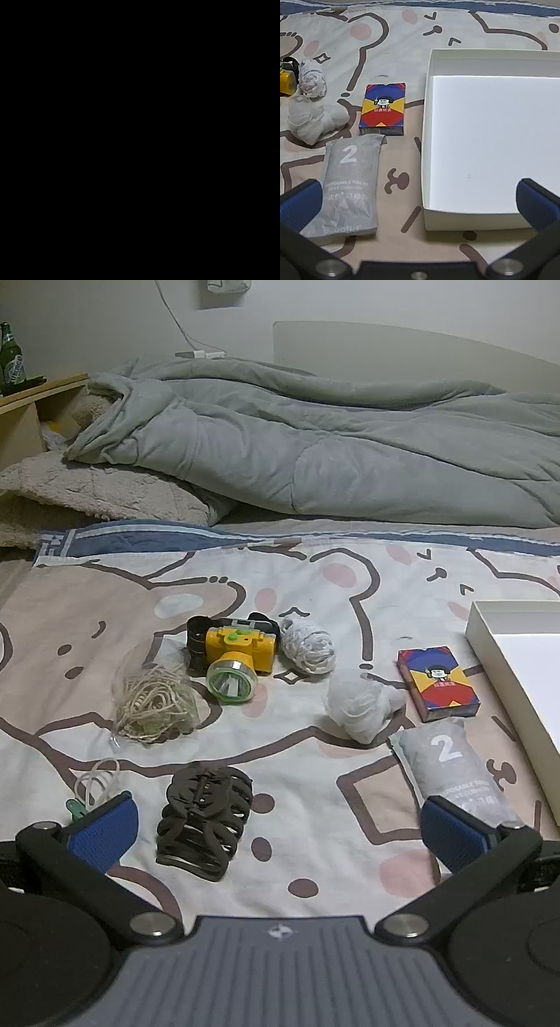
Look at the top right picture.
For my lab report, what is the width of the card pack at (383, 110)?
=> 59 millimeters
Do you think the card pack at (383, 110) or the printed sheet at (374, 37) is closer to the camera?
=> The card pack
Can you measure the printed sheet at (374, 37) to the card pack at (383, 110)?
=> 204 millimeters
